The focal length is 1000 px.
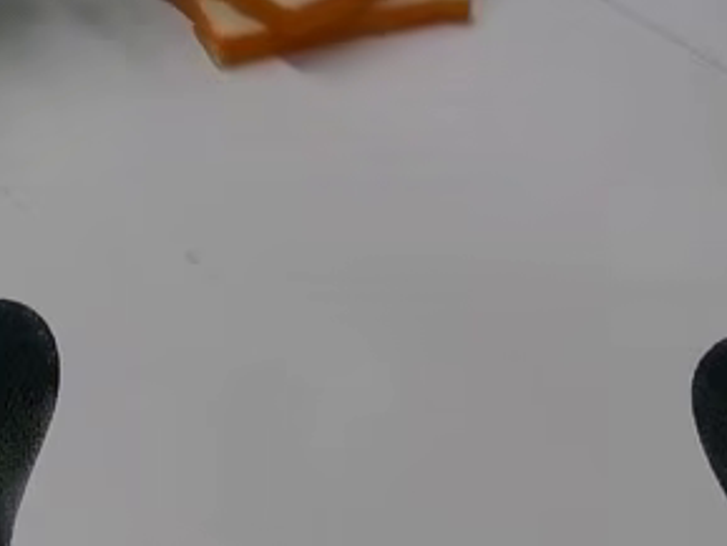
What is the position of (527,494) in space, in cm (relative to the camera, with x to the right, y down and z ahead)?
(3.6, 5.0, 22.5)

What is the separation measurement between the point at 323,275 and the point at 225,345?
0.040 m

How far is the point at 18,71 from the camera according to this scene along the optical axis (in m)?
0.360

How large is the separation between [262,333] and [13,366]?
0.172 metres

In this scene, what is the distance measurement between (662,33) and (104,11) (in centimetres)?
22.8

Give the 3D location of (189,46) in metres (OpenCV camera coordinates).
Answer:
(-0.068, -0.088, 0.384)

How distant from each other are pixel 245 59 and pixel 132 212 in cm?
10.3

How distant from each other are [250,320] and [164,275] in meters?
0.032

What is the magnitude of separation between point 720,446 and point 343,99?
0.275m

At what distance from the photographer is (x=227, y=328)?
0.261 m

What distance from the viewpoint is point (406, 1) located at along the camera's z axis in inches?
15.71

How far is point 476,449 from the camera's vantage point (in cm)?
23.4

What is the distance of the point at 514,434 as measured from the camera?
239 millimetres

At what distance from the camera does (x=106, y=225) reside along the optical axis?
29.4cm

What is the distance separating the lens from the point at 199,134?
33.7cm

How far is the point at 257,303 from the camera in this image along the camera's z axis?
10.60 inches

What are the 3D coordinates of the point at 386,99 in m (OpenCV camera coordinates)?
(0.007, -0.063, 0.363)

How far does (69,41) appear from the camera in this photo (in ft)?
1.246
